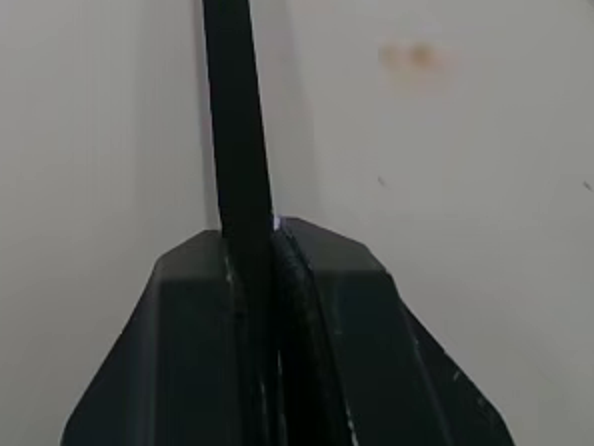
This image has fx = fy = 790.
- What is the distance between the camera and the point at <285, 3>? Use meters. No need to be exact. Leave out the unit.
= 0.14
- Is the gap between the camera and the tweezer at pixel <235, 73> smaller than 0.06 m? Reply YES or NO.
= NO
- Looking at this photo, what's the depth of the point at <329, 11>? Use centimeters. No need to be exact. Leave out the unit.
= 14
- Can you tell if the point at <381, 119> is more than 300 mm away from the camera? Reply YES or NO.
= NO
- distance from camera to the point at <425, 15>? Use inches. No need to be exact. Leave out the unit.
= 6
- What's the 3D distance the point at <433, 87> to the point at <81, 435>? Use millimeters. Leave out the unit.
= 91
